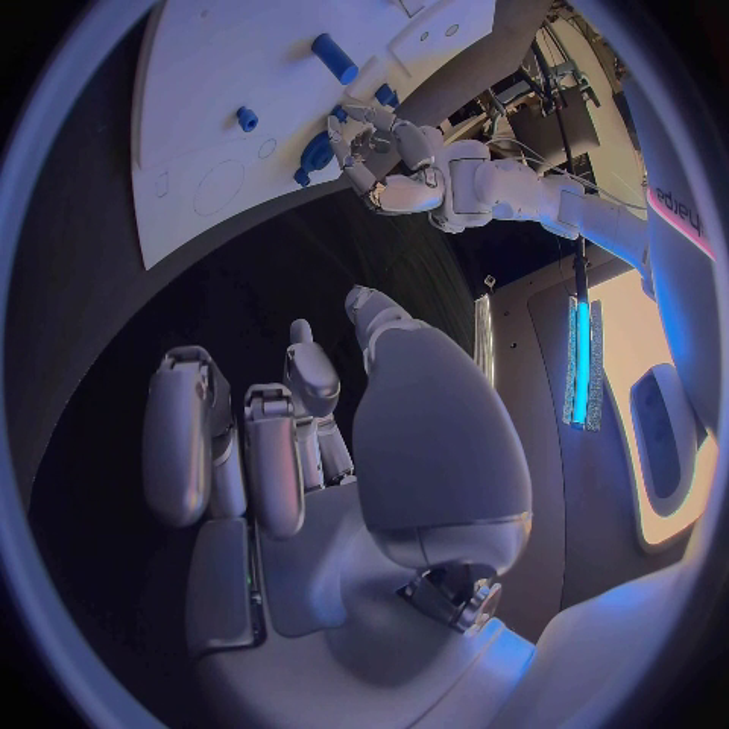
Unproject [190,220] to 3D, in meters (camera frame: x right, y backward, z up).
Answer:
(-0.180, -0.157, 0.124)

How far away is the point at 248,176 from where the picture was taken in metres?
0.182

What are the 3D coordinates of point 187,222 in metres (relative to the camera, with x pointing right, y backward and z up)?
(-0.181, -0.154, 0.121)

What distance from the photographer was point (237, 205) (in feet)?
0.693

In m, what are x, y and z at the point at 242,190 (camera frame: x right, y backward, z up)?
(-0.142, -0.194, 0.170)

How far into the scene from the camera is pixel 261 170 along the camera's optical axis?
0.191 m

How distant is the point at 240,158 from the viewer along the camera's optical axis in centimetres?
14.8

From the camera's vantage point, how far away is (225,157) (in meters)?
0.131

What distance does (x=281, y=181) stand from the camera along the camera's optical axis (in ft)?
0.800

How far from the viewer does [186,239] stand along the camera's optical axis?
171 mm

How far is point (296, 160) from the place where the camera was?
225 mm

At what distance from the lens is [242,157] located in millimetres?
148
